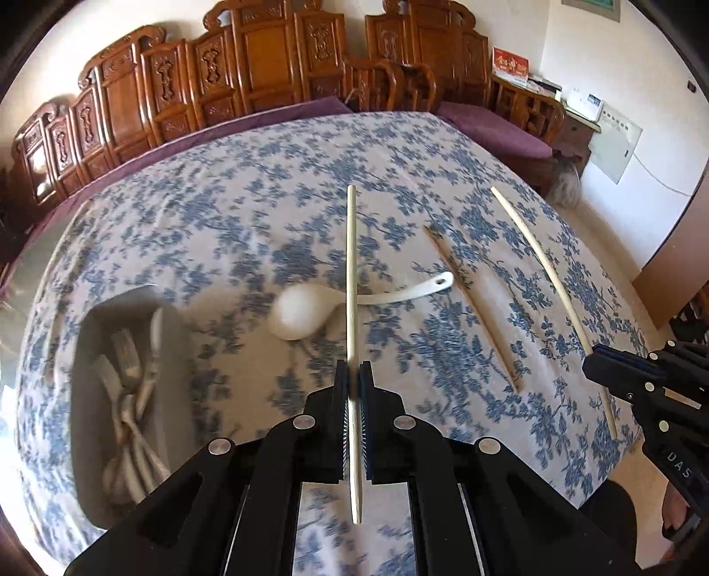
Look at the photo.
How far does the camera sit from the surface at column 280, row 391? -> 20.2 centimetres.
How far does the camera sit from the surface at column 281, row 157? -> 41.4 centimetres.
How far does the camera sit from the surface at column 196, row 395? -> 19.5 centimetres.
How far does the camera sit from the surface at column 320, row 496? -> 15.6 centimetres.
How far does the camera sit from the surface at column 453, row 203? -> 34.1 centimetres.
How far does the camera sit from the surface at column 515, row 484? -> 5.0 centimetres.
